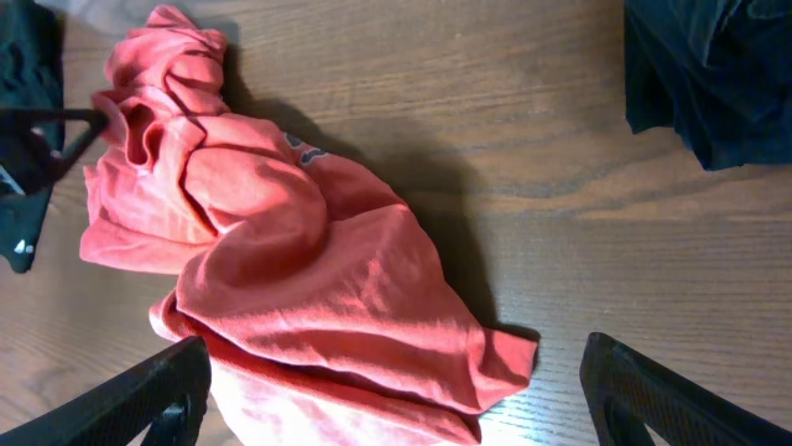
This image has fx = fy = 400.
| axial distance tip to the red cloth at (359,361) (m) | 0.09 |
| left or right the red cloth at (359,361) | left |
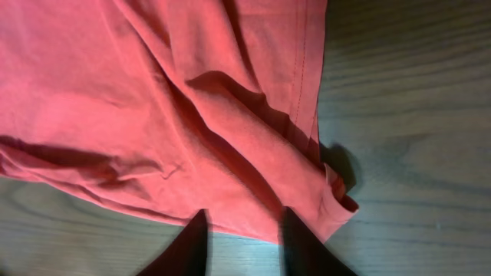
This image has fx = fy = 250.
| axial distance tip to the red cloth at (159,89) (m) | 0.12 |
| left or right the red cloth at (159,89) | left |
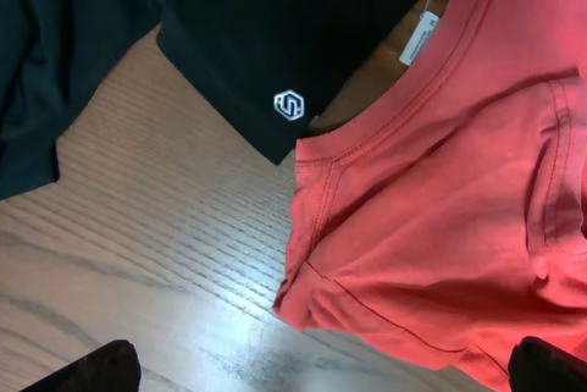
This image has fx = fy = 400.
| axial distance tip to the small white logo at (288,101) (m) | 0.17 |
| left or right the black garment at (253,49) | left |
